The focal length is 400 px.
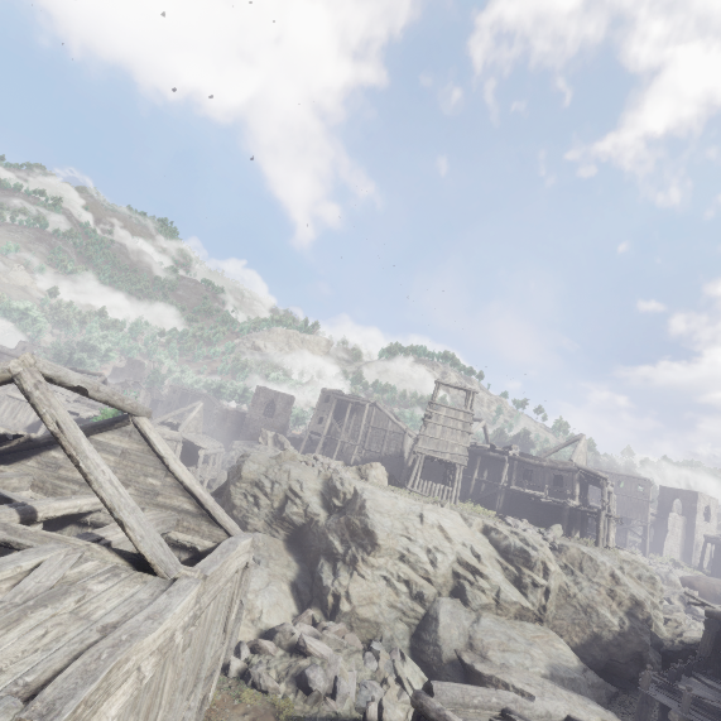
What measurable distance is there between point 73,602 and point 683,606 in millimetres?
48145

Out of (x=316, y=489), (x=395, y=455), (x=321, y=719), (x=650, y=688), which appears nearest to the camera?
(x=321, y=719)

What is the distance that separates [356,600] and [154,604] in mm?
12529

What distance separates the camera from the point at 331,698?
1250 centimetres

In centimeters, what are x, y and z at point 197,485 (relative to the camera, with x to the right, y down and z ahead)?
(-495, 391, 1231)

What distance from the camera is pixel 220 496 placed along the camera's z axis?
81.7ft

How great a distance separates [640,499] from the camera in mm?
54137

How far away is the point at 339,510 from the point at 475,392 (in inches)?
556

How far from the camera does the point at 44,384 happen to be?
8.37 metres

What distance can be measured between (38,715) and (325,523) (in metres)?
17.5

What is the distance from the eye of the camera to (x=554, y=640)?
18.8 metres

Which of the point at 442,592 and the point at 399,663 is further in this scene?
the point at 442,592

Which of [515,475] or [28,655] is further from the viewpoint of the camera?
[515,475]

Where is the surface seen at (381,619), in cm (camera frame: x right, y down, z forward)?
(92, 1108, 1667)

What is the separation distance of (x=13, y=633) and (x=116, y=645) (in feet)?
3.71

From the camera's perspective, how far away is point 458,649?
15.7m

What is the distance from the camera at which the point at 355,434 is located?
166 feet

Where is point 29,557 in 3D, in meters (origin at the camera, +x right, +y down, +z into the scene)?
(-5.39, 3.27, 6.61)

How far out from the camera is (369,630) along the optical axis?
16373mm

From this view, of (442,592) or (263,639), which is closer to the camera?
(263,639)

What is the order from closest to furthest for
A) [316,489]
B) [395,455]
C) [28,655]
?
[28,655]
[316,489]
[395,455]

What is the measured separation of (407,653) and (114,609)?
14.3 meters

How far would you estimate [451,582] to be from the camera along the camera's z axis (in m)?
18.9
